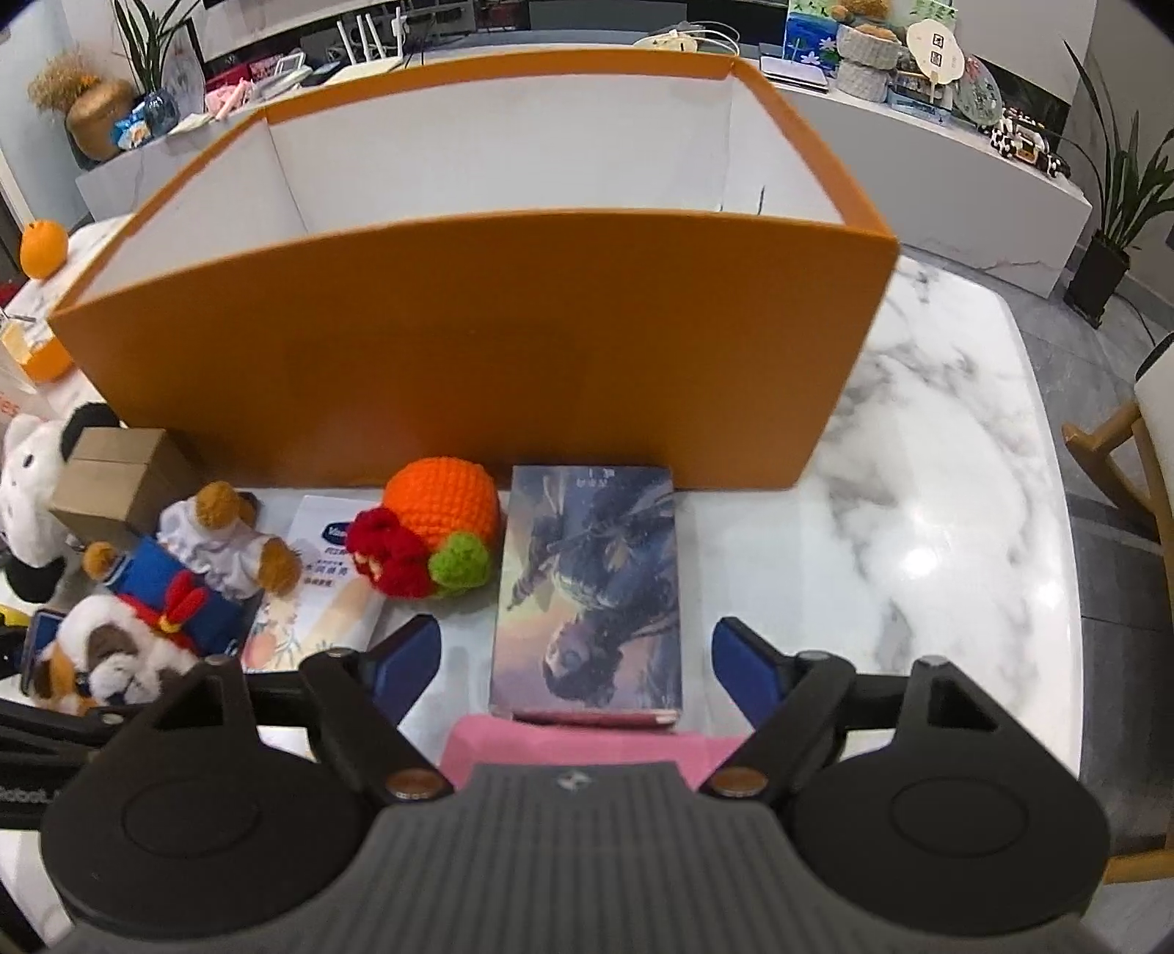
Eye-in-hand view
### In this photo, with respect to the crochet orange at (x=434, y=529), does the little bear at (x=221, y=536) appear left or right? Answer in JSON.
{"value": "left"}

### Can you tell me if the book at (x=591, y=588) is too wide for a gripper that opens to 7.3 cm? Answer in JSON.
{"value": false}

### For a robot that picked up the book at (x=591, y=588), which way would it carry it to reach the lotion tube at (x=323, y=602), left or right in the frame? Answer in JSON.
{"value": "left"}

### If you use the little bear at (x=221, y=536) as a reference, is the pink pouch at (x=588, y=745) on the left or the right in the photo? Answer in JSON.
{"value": "right"}

